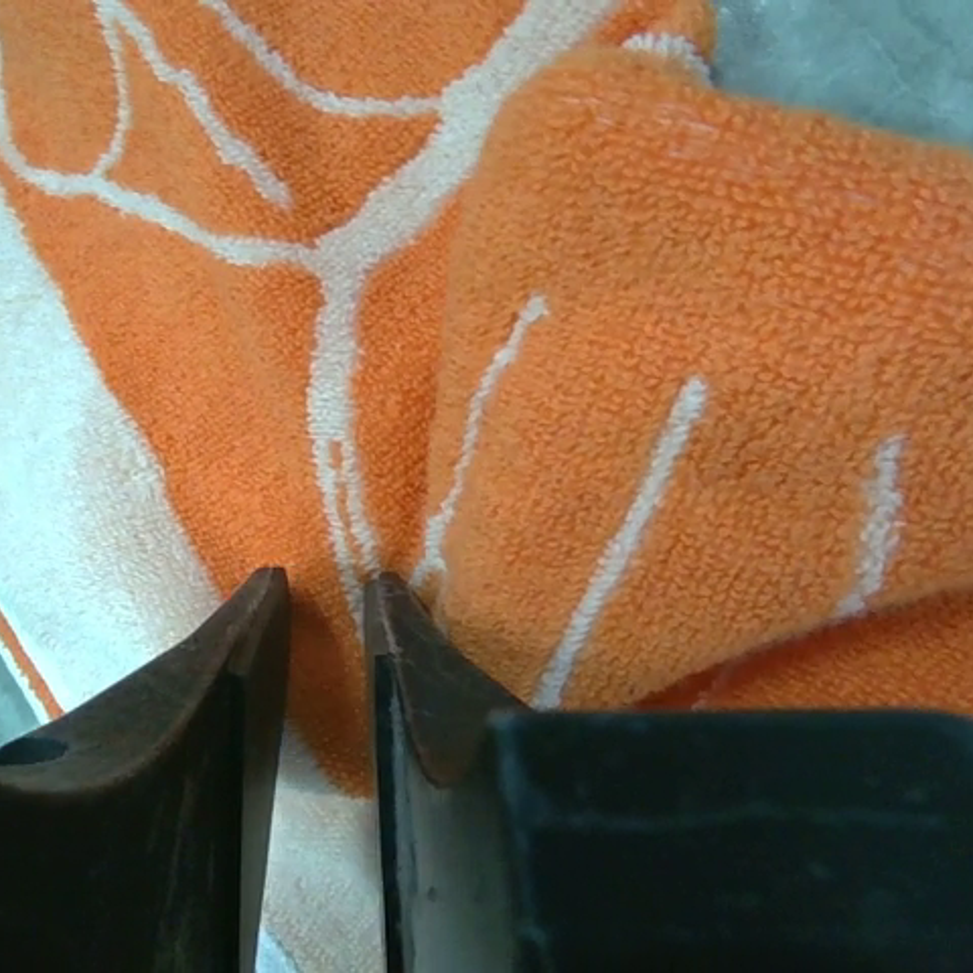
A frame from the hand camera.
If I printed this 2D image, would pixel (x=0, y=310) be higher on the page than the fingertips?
yes
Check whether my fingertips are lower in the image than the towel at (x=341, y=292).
yes
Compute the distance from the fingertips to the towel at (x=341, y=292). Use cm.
about 5.0 centimetres
